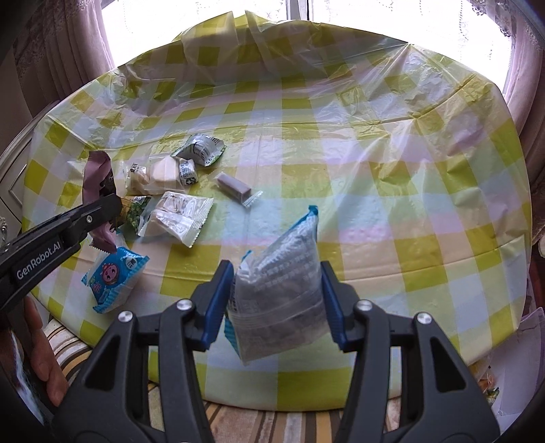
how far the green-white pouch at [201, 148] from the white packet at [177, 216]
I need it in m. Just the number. 0.106
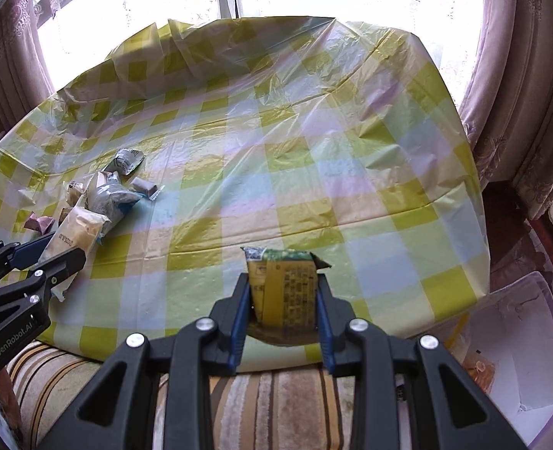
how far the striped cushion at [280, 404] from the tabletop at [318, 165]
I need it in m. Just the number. 0.245
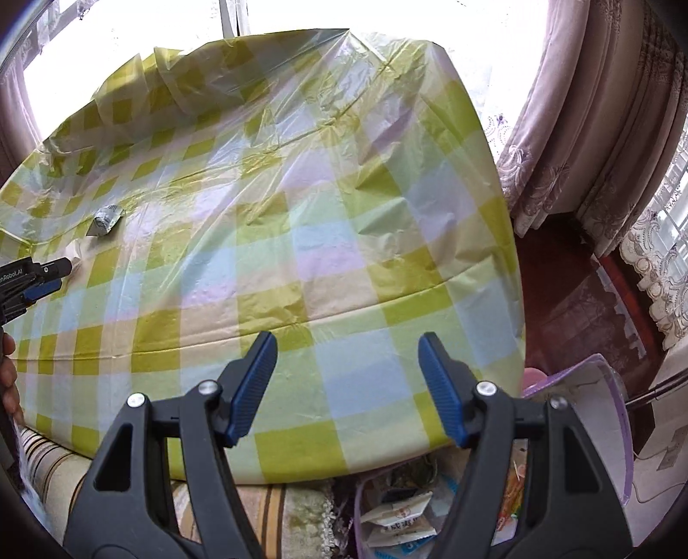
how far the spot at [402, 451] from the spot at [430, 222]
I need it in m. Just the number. 0.181
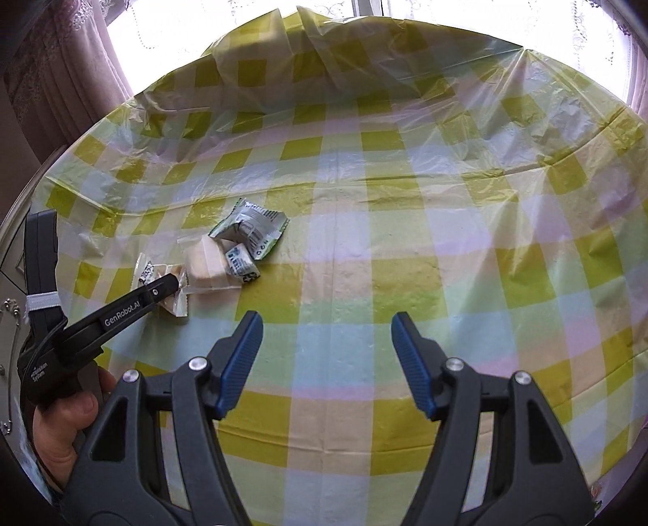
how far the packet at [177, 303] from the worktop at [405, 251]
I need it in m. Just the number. 0.209
